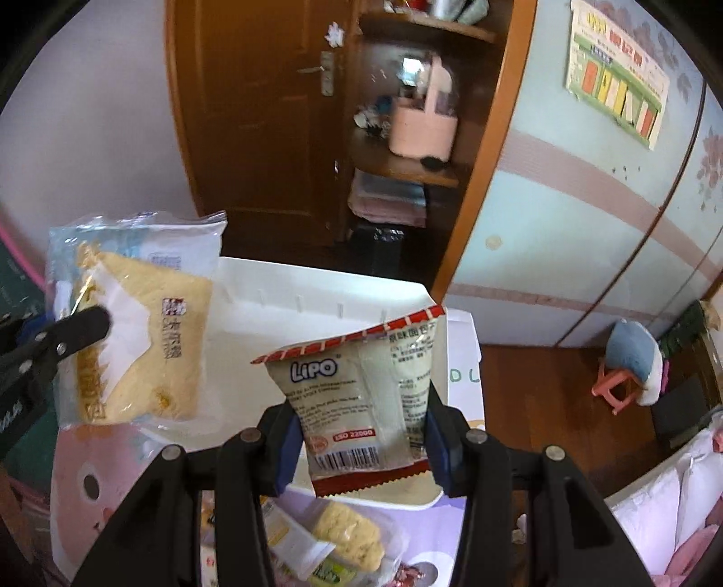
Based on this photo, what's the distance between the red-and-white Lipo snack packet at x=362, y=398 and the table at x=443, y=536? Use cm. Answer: A string stretched from the red-and-white Lipo snack packet at x=362, y=398 to the table at x=443, y=536 would measure 27.4 centimeters.
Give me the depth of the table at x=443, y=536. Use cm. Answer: The camera is separated from the table at x=443, y=536 by 22.2 centimeters.
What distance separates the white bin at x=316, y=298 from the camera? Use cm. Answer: The white bin at x=316, y=298 sits 36.7 centimeters from the camera.
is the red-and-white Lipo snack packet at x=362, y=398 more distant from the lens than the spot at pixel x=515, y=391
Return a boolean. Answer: False
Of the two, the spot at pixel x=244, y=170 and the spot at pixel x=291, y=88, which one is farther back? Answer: Between the spot at pixel x=244, y=170 and the spot at pixel x=291, y=88, the greater distance from the camera belongs to the spot at pixel x=244, y=170.
